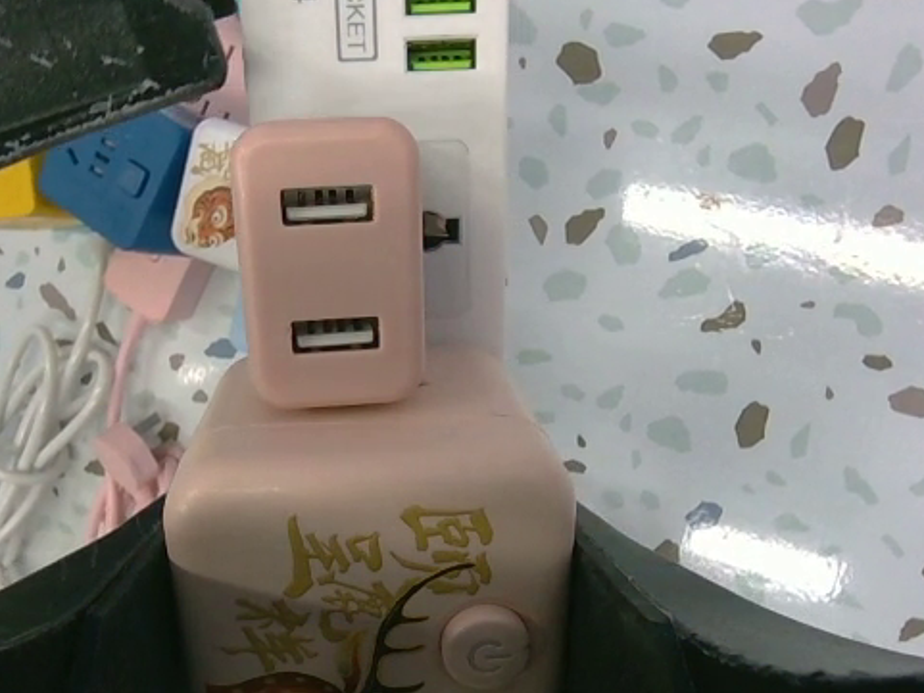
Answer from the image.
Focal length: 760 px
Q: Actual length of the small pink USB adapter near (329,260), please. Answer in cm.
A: 4.0 cm
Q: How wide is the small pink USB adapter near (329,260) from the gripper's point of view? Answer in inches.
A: 1.0 in
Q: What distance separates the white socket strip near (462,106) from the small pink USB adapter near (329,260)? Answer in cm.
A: 5.3 cm
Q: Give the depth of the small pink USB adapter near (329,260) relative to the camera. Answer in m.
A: 0.105 m
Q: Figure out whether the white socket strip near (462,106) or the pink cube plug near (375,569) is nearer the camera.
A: the pink cube plug
